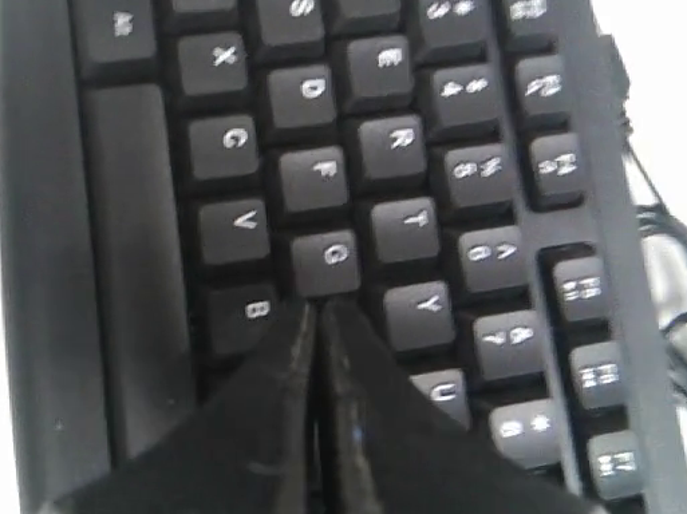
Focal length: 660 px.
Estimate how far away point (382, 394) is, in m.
0.082
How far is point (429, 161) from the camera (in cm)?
15.3
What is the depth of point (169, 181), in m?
0.143
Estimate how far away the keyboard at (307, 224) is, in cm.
15.0
